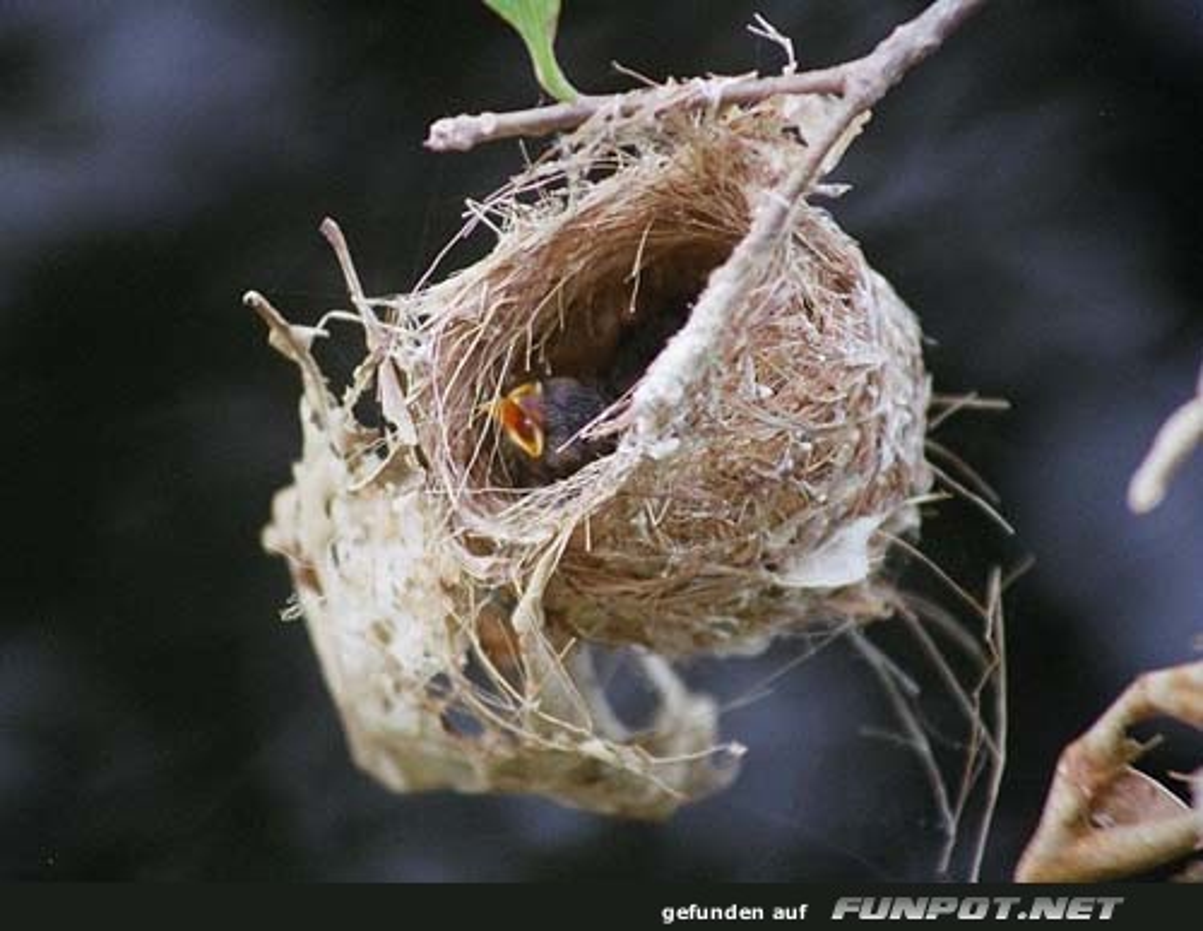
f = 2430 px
approx. length of the nest entrance hole @ (612,306) ... 58 millimetres.
the nest dome physical width ... 80 millimetres.
the baby bird physical width ... 19 millimetres.
depth of the nest entrance hole @ (612,306) ... 417 millimetres.
depth to the nest dome ... 362 millimetres.
